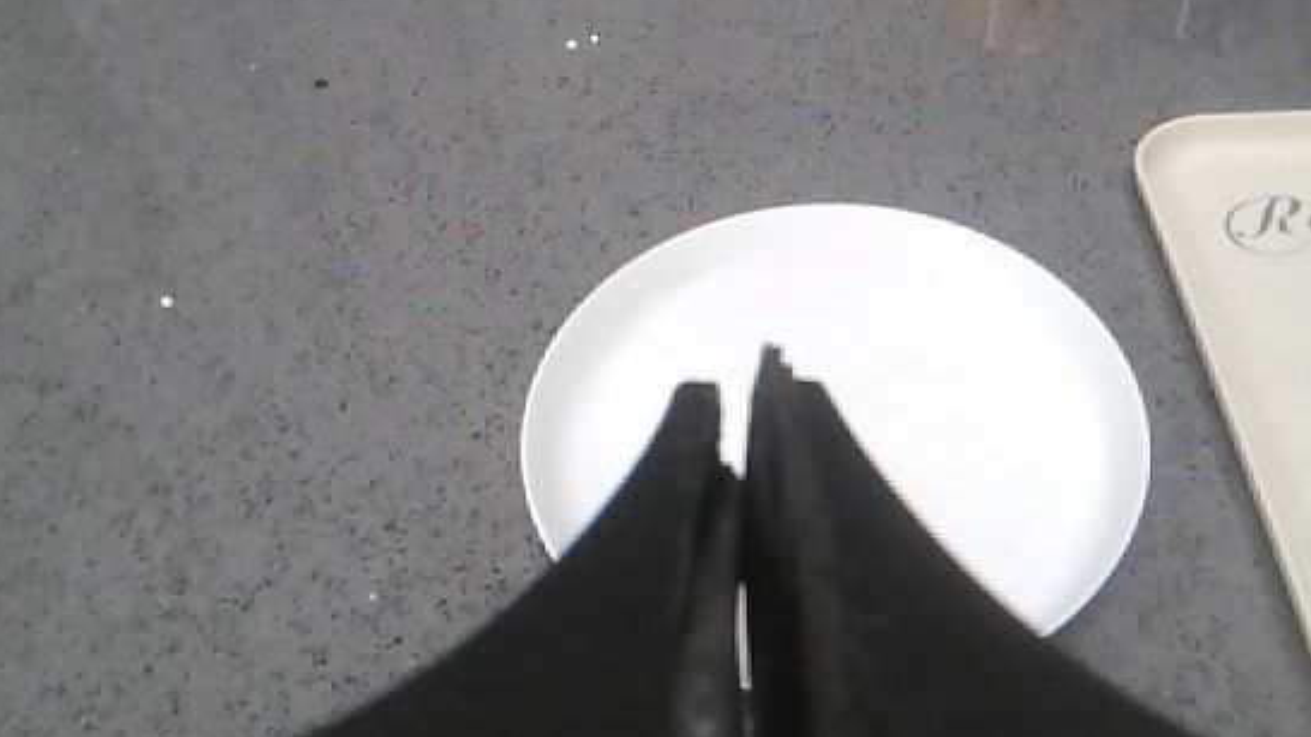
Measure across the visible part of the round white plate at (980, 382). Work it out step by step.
Actual size ≈ 18.4 cm
Edge pixels: (546, 353), (1146, 449)
Size in pixels = sqrt((1146 - 546)^2 + (449 - 353)^2) = 608 px
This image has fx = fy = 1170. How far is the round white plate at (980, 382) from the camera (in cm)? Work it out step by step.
Depth = focal length * actual size / size in pixels = 1170 * 18.4 / 608 = 35.4 cm
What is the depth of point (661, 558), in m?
0.084
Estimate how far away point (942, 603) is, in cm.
7.8
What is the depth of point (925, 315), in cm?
40.4
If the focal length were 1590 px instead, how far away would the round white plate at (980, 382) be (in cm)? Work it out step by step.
Depth = focal length * actual size / size in pixels = 1590 * 18.4 / 608 = 48.1 cm
